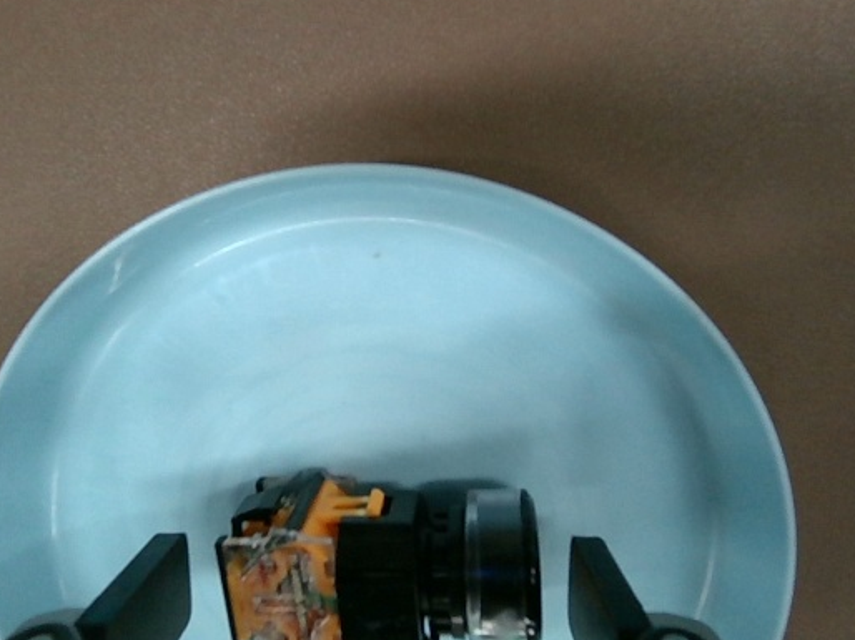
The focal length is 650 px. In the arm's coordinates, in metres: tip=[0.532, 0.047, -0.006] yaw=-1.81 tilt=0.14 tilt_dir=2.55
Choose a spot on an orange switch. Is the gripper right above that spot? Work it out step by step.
Orange switch: at (363, 589)
Spot straight below the gripper: (379, 571)
Offset right in the image: about 0.001 m
Offset up in the image: about 0.016 m, after correcting for the viewing angle (in raw pixels, the point is below the landing spot)
Image right, in the arm's axes = (cos(yaw), sin(yaw)) = (cos(-1.81), sin(-1.81)) = (-0.237, -0.972)
Image up, in the arm's axes = (-sin(yaw), cos(yaw)) = (0.972, -0.237)
Move = offset right * image right + offset up * image up = 0.001 * (-0.237, -0.972) + 0.016 * (0.972, -0.237) = (0.015, -0.005) m
Goal = tip + move = (0.532, 0.047) + (0.015, -0.005) = (0.547, 0.042) m
Distance to move = sqrt(0.015^2 + (-0.005)^2) = 0.016 m
Lined up (within 0.02 m)? 0.016 < 0.02, so yes
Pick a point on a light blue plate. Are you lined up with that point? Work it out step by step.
Light blue plate: at (383, 305)
Spot straight below the gripper: (379, 571)
Offset right in the image: about 0.004 m
Offset up in the image: about 0.070 m
Image right, in the arm's axes = (cos(yaw), sin(yaw)) = (cos(-1.81), sin(-1.81)) = (-0.237, -0.972)
Image up, in the arm's axes = (-sin(yaw), cos(yaw)) = (0.972, -0.237)
Move = offset right * image right + offset up * image up = 0.004 * (-0.237, -0.972) + 0.070 * (0.972, -0.237) = (0.067, -0.020) m
Goal = tip + move = (0.532, 0.047) + (0.067, -0.020) = (0.599, 0.027) m
Distance to move = sqrt(0.067^2 + (-0.020)^2) = 0.070 m
Lined up (within 0.02 m)? 0.070 >= 0.02, so no
